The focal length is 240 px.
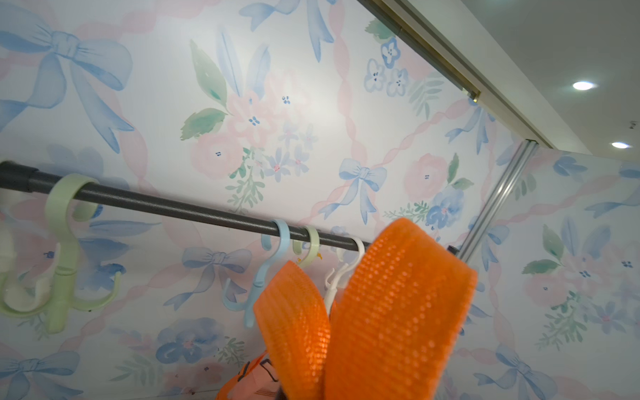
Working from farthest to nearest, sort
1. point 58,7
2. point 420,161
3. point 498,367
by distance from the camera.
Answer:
point 498,367
point 420,161
point 58,7

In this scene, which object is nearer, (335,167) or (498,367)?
(335,167)

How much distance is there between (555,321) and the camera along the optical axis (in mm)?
626

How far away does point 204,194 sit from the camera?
0.475 m

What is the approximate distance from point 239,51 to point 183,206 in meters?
0.302

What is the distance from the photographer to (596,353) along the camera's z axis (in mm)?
554

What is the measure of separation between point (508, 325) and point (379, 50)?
818 mm

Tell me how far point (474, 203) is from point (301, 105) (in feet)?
2.182

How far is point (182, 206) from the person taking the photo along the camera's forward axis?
23.7cm

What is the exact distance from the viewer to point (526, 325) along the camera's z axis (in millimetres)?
674

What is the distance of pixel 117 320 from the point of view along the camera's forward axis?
0.491 m

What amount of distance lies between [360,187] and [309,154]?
0.167 metres

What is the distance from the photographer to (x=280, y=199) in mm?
542

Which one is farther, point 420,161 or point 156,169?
point 420,161

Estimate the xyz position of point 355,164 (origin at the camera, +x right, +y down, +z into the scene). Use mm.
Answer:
(87, -82, 588)

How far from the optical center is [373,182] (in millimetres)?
627

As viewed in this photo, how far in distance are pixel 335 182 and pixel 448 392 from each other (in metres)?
0.815

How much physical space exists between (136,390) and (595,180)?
1.262 m

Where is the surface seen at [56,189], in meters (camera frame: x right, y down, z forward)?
(-0.206, -0.008, 0.187)

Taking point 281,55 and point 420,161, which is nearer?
point 281,55

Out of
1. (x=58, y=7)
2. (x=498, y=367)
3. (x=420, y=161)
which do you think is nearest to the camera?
(x=58, y=7)

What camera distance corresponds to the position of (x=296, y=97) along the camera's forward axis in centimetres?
48.1

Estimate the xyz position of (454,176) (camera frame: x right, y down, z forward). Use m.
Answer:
(0.411, -0.066, 0.725)
